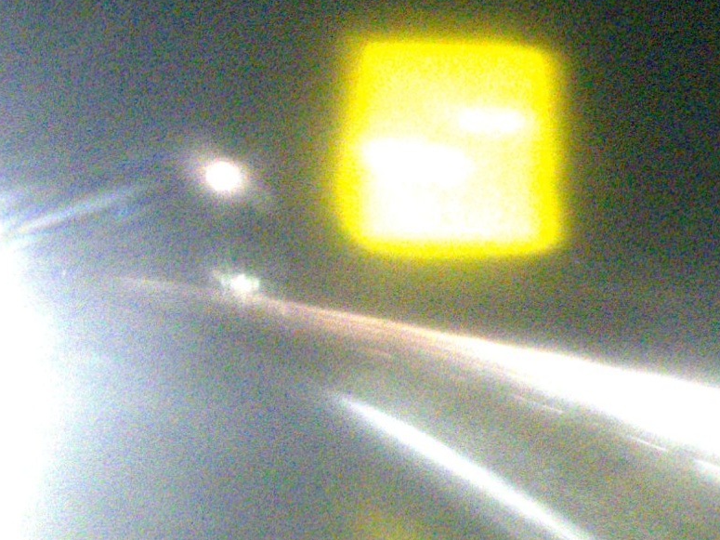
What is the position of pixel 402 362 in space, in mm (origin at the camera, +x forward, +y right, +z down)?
(44958, 607, 1302)

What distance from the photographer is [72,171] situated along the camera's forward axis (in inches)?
2373

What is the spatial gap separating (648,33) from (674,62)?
1.79 ft

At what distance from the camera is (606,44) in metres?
44.9

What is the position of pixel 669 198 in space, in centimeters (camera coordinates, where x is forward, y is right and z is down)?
(4478, 434, -100)

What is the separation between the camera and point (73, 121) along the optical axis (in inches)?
2374

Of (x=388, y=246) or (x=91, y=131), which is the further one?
(x=91, y=131)

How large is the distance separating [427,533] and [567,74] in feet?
22.0

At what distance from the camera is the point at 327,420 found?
44921mm

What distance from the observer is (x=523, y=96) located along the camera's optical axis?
4498 centimetres

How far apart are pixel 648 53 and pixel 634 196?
6.56 ft

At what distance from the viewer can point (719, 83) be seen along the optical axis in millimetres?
44694

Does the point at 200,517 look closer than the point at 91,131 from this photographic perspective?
Yes

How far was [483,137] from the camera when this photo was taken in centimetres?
4499

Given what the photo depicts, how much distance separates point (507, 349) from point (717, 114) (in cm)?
441

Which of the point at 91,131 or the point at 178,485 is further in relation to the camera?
the point at 91,131

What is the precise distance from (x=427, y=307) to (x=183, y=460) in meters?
4.05

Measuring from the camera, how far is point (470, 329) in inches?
1771

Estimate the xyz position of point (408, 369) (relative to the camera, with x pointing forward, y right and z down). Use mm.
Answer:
(44991, 685, 1397)

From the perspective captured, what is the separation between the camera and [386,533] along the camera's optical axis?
147 feet

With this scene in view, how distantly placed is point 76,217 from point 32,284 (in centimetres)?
154
